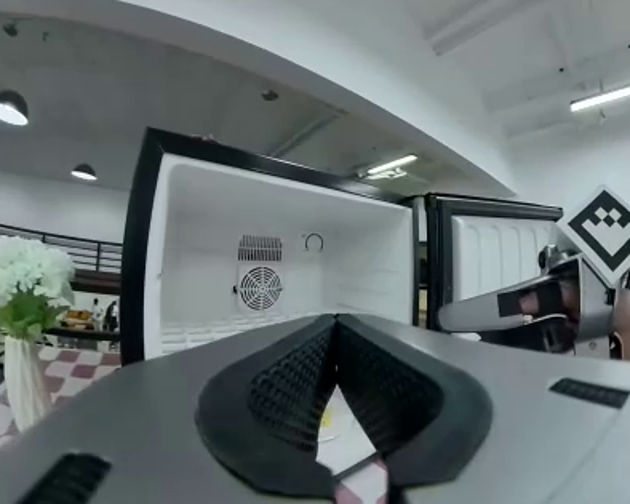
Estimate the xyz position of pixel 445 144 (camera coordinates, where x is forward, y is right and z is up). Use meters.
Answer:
(2.046, 1.311, 1.037)

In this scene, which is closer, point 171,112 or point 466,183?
point 171,112

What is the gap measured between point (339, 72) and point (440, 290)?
1.539m

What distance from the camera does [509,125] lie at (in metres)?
3.065

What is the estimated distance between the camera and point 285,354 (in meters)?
0.084

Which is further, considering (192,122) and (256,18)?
(192,122)

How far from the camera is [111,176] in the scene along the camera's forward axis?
13.135ft

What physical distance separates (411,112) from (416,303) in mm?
1948

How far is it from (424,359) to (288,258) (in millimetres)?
439

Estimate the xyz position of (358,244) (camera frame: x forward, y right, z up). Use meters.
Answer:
(0.488, 0.089, 0.015)

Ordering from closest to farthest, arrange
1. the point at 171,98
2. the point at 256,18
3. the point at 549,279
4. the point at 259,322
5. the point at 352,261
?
the point at 549,279 → the point at 259,322 → the point at 352,261 → the point at 256,18 → the point at 171,98

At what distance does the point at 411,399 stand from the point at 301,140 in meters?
3.872

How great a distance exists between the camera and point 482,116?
269.3 cm

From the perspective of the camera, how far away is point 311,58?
116.8 cm

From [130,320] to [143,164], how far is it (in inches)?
5.30

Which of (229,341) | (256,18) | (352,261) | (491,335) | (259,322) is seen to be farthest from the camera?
(256,18)

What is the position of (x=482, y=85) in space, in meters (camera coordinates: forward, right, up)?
(2.383, 2.346, 2.234)

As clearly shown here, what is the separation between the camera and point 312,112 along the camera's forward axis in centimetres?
289.3

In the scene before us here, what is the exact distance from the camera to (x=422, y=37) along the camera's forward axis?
1886 mm

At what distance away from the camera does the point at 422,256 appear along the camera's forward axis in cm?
40.0

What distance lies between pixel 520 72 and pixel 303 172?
3.871 metres

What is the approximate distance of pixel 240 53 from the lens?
3.339 feet

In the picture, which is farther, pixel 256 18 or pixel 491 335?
pixel 256 18
